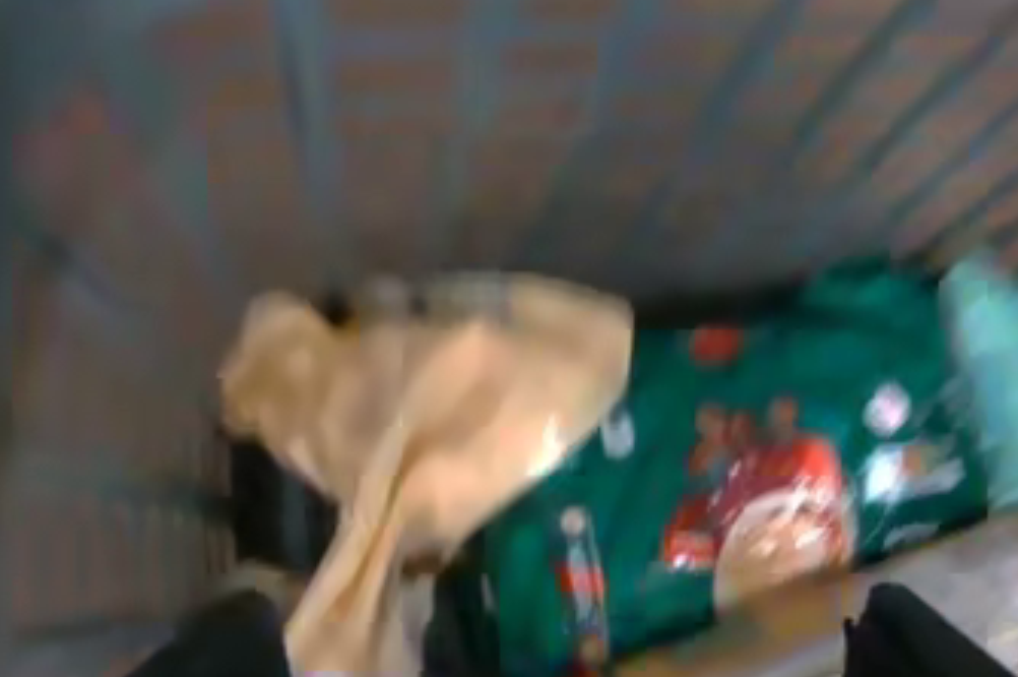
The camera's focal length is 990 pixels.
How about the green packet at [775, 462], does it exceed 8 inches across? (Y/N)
N

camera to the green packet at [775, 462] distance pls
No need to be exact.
13 inches

